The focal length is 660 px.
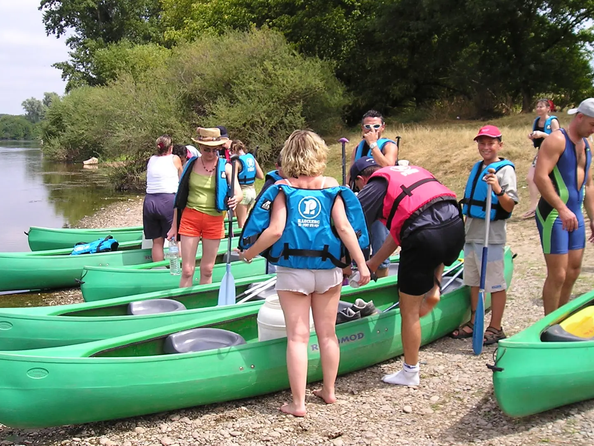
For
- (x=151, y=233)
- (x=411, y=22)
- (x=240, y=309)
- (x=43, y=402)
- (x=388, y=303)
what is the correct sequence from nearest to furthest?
(x=43, y=402) < (x=240, y=309) < (x=388, y=303) < (x=151, y=233) < (x=411, y=22)

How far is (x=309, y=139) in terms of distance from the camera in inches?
150

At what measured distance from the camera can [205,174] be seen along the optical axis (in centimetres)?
570

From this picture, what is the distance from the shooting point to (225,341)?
466 centimetres

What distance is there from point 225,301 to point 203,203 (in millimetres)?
865

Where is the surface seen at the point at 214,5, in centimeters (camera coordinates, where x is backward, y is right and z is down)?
(-2841, -360, -944)

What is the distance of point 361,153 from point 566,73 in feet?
62.1

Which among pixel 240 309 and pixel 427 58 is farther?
pixel 427 58

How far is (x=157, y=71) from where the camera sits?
22.3m

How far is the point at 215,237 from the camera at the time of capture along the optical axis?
19.1 ft

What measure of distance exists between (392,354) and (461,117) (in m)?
20.3

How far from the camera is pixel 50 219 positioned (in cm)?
1509

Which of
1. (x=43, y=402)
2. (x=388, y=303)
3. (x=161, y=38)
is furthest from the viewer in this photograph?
(x=161, y=38)

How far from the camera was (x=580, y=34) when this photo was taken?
23537 mm

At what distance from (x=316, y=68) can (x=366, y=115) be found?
16.1m

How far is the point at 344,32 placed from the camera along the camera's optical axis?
26.0 meters

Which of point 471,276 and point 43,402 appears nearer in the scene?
point 43,402

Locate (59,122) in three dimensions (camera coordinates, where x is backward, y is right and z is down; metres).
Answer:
(-39.60, -14.59, -6.17)

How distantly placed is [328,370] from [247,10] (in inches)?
983

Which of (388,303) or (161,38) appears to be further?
(161,38)

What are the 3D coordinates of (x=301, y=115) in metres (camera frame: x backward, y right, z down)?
(-21.15, 0.15, -3.47)

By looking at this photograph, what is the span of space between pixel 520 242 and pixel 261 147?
11.5 metres

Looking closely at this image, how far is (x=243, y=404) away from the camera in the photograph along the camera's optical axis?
4.42 metres
